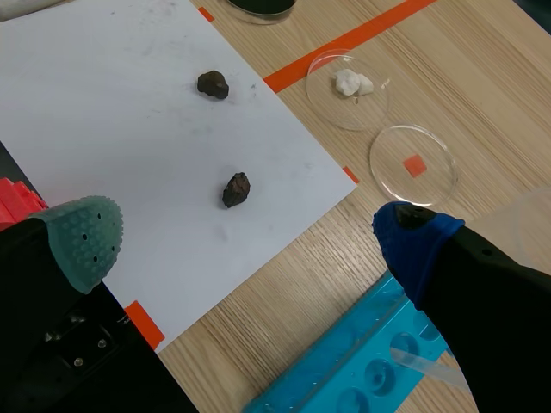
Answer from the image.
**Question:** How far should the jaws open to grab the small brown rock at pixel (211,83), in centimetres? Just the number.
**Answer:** 2.8

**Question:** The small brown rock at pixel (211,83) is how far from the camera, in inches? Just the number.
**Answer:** 11.5

